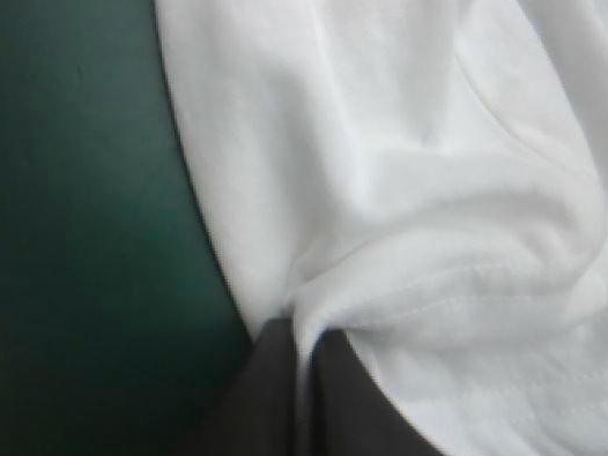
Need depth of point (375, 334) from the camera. 12.0 cm
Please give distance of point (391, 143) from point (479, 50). 3.3 cm
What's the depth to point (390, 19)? 12.1 cm
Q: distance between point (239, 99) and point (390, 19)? 3.7 cm
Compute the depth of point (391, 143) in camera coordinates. 12.4 cm
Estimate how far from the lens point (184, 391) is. 11.5 cm
